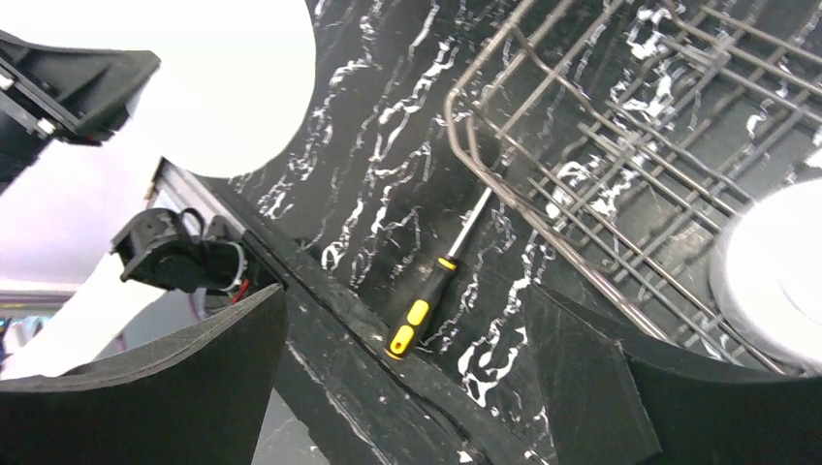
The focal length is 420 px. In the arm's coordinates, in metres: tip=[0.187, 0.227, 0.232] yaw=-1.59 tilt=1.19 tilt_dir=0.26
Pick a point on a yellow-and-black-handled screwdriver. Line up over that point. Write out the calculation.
Yellow-and-black-handled screwdriver: pixel (409, 328)
Where the gripper would land: (568, 313)
Gap right in the image ≈ -0.131 m
Gap up in the image ≈ -0.010 m
Image right, in the arm's axes = (cos(yaw), sin(yaw)) = (cos(-1.59), sin(-1.59)) = (-0.019, -1.000)
Image up, in the arm's axes = (-sin(yaw), cos(yaw)) = (1.000, -0.019)
Move = gap right * image right + gap up * image up = -0.131 * (-0.019, -1.000) + (-0.010) * (1.000, -0.019) = (-0.008, 0.131) m
Goal = tip + move = (0.187, 0.227) + (-0.008, 0.131) = (0.179, 0.358) m
Distance to move = sqrt((-0.008)^2 + 0.131^2) = 0.131 m
Lined up before the move (within 0.02 m)? 0.131 >= 0.02, so no
